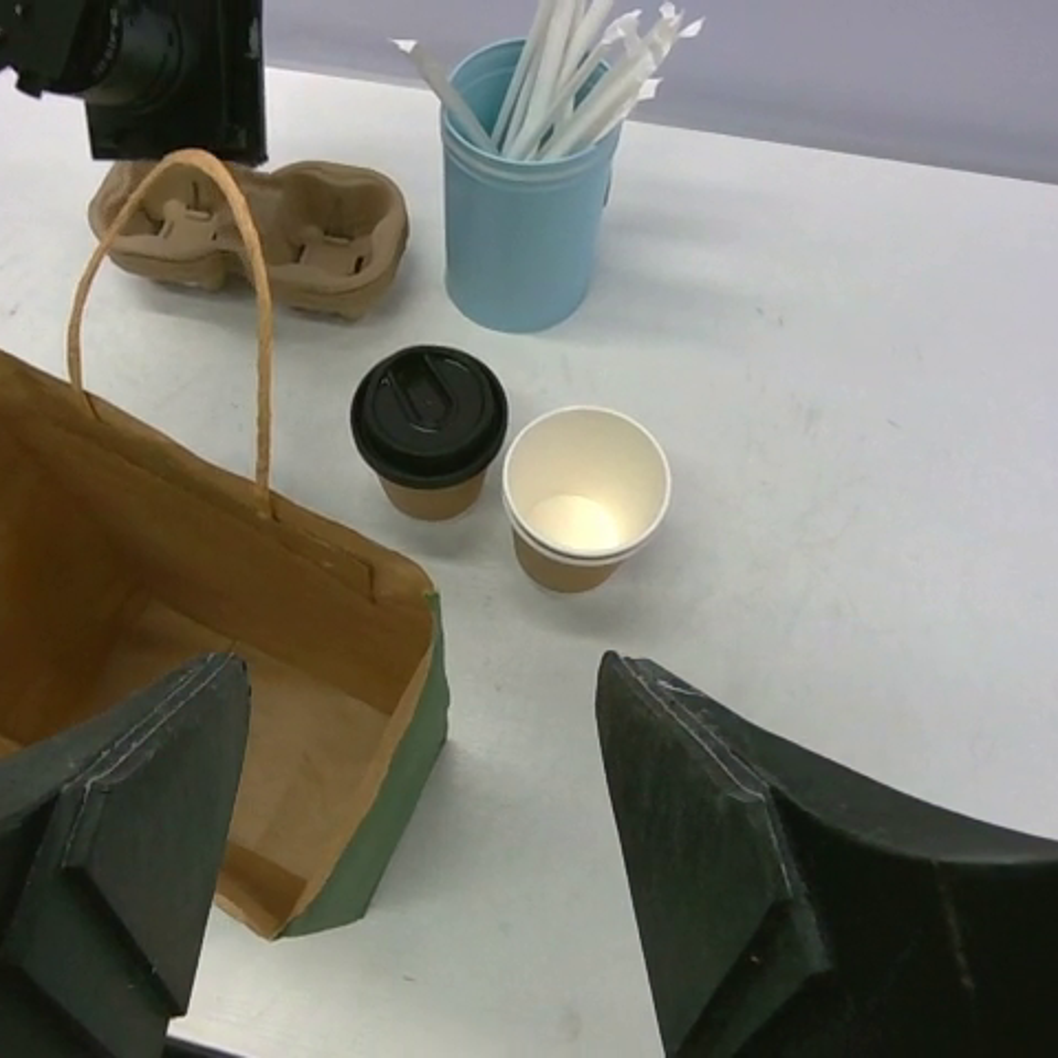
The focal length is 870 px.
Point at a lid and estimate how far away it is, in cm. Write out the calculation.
Location: (430, 413)
Edges: (351, 417), (508, 417)
Apparent size = 508 - 351 = 157 px
Physical size ~ 8.7 cm
Distance from the camera = focal length * physical size / apparent size = 870 * 8.7 / 157 = 48.2 cm
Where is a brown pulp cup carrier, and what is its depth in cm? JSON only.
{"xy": [331, 221], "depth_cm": 61.9}
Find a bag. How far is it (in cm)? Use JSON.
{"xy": [54, 552], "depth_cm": 43.0}
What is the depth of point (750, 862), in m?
0.08
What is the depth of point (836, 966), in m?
0.06
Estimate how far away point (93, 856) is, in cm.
8.3
